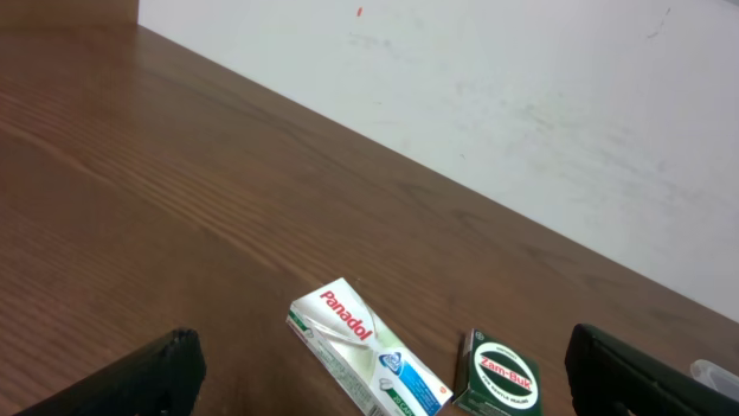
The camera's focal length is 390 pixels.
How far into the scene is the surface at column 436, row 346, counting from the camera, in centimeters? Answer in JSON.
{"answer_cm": 32.5}
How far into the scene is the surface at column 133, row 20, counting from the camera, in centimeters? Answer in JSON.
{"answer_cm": 64.4}
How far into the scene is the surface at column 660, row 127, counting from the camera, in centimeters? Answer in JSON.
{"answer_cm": 49.0}
